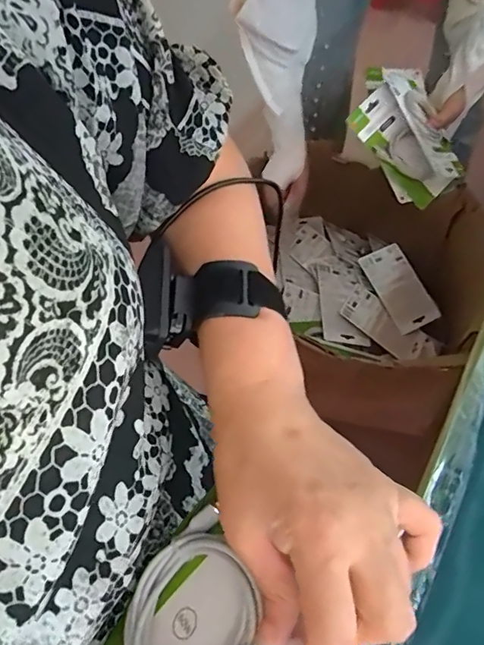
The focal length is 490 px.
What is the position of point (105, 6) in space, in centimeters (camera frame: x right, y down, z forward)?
(-5.9, -13.7, 21.2)

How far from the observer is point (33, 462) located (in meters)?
0.169

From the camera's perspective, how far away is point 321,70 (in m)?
0.980

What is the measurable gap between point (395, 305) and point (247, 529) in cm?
86.1

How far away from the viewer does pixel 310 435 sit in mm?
239

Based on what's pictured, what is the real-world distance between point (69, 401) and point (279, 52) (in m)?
0.757

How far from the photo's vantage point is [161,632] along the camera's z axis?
26.1 centimetres

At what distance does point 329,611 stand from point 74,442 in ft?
0.396

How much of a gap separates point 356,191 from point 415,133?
1.040ft

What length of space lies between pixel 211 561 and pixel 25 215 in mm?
210

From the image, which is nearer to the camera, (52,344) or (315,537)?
(52,344)

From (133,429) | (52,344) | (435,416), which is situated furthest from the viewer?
(435,416)

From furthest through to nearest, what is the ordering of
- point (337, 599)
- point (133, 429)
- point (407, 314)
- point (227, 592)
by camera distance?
point (407, 314) > point (227, 592) > point (133, 429) > point (337, 599)

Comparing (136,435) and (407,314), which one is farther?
(407,314)

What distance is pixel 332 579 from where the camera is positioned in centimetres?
19.8

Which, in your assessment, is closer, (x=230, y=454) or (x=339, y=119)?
(x=230, y=454)

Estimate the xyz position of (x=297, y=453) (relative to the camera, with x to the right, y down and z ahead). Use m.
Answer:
(0.026, 0.061, 0.227)

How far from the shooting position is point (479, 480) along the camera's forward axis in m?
0.309

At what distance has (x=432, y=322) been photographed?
1.031 meters

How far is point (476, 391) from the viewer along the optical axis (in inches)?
13.29

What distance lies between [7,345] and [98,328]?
0.033 metres

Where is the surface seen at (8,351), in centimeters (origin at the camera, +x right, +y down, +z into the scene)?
(-7.2, 0.9, 15.2)

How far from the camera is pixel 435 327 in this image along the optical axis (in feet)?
3.387
